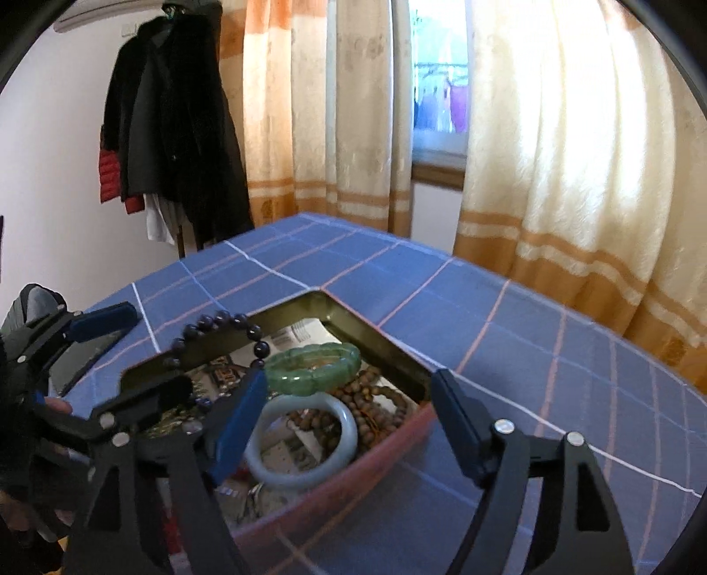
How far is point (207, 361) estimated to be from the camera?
0.695 ft

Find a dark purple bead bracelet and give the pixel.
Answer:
(220, 322)

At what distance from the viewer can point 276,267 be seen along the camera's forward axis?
1.208 ft

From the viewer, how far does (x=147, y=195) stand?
739mm

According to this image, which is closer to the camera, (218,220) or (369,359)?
(369,359)

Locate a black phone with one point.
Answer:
(84, 354)

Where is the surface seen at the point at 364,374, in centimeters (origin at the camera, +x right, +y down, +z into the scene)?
(1.4, 5.3, 19.6)

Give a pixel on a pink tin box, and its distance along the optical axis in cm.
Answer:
(353, 477), 11.5 cm

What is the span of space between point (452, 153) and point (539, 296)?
1.974ft

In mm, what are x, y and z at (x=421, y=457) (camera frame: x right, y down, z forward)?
(52, 105, 157)

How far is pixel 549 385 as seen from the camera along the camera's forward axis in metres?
0.191

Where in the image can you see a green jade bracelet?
[313,367]

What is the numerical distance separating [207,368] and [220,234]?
3.071 ft

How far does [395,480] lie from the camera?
0.145 meters

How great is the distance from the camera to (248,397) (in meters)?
0.090

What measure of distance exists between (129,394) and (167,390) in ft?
0.064

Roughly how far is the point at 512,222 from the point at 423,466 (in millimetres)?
655

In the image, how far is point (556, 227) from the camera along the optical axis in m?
0.466

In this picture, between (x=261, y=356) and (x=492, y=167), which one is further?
(x=492, y=167)

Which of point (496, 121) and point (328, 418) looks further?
point (496, 121)

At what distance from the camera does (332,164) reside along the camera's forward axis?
771mm

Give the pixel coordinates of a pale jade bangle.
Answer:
(305,437)
